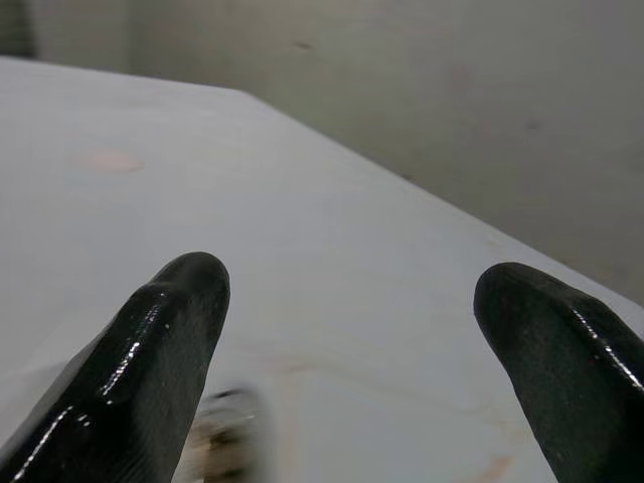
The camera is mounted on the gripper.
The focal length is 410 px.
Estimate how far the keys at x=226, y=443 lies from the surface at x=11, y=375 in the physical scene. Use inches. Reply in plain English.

About 3.6 inches.

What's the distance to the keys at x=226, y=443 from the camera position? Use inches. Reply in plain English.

6.5 inches, roughly.

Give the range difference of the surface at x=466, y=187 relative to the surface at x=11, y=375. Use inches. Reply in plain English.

About 26.3 inches.

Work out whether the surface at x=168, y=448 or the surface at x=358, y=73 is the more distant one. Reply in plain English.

I'd go with the surface at x=358, y=73.

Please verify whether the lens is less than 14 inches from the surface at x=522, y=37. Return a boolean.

False

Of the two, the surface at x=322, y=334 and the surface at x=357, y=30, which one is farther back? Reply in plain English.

The surface at x=357, y=30 sits farther back.

